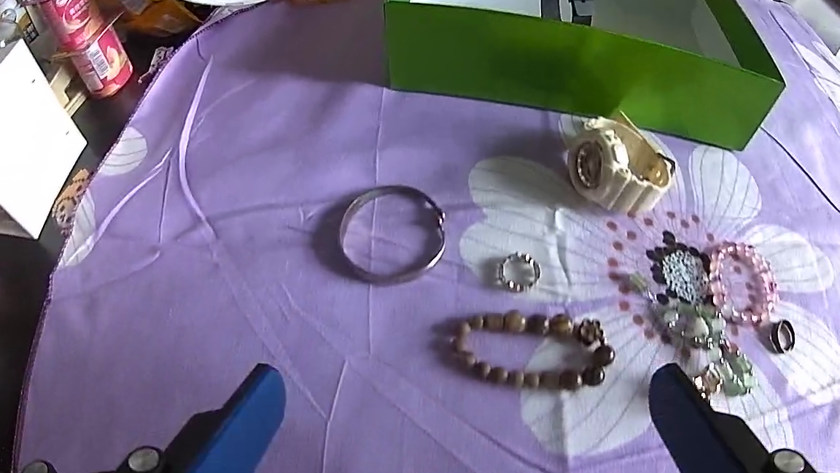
Q1. For a narrow frame that holds only half the photo, right or left, which half should go in so the part of the green cardboard box at column 669, row 50 is excluded?
A1. left

Q2. Want the cream plastic watch closer to the image centre? Push it from which side, right or left?
A2. right

Q3. If this photo were flipped vertically, which side would the cream plastic watch be on, right or left?
A3. right

